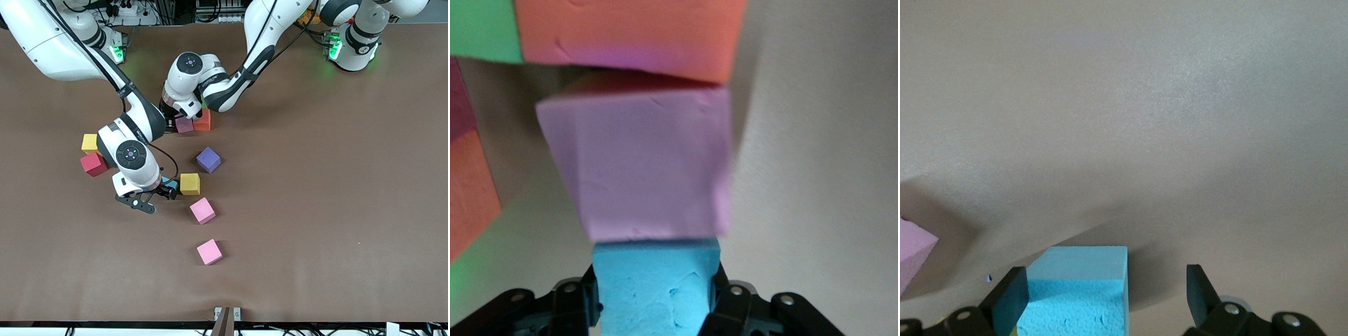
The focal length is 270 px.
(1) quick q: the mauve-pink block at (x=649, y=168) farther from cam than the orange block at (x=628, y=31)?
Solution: yes
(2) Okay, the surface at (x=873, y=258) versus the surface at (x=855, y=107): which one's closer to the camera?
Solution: the surface at (x=855, y=107)
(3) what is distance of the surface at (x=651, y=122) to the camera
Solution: roughly 8.8 cm
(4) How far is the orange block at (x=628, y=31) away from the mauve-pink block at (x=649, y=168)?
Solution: roughly 4.4 cm
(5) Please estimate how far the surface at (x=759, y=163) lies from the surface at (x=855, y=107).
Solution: roughly 5.6 cm
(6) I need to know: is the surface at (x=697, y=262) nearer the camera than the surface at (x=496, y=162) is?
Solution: yes
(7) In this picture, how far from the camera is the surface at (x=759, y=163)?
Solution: roughly 16.0 cm
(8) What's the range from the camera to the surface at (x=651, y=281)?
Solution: roughly 12.5 cm
